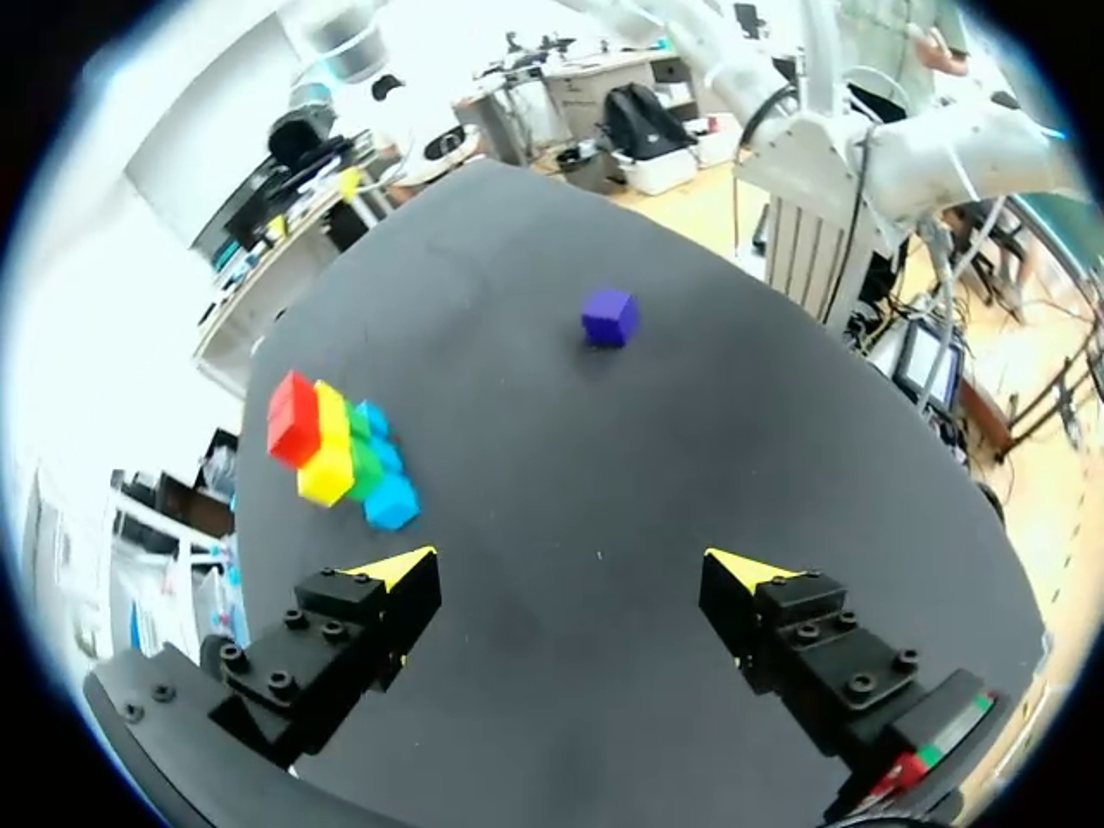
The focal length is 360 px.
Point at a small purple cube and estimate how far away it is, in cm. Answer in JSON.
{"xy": [611, 318], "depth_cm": 24.9}
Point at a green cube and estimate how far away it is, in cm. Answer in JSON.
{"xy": [366, 464], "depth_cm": 23.5}
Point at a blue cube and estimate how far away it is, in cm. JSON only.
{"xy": [392, 504], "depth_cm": 23.9}
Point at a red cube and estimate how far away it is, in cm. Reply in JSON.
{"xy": [294, 406], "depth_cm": 18.9}
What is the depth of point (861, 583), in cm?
14.4
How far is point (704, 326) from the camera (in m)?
0.258
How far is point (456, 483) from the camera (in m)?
0.263
